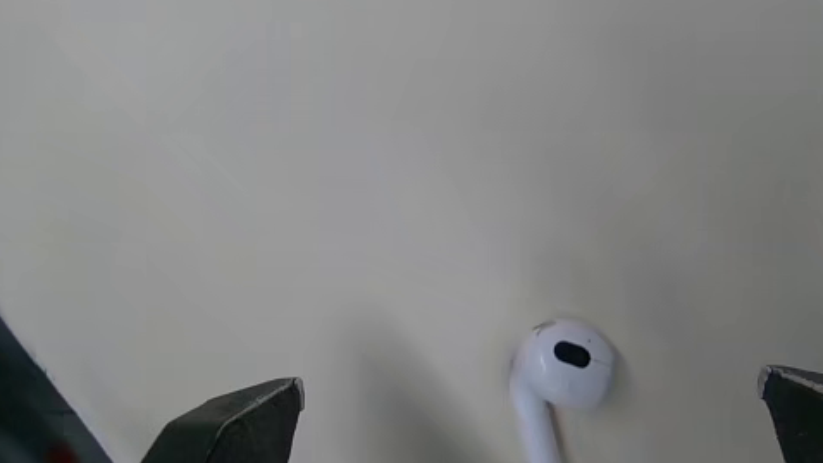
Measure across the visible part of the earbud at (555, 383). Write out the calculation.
Actual span ≈ 2.6 cm
Opposite edges: (522, 446), (588, 325)
Span in the image = √((588 − 522)² + (446 − 325)²) = 138 px
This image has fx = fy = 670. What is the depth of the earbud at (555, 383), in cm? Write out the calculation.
Depth = focal length × actual span ÷ span in the image = 670 × 2.6 ÷ 138 = 12.6 cm
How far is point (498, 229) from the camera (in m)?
0.119
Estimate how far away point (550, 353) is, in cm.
12.1
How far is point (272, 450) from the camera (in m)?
0.091
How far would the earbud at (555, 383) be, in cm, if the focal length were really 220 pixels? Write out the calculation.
Depth = focal length × actual span ÷ span in the image = 220 × 2.6 ÷ 138 = 4.1 cm
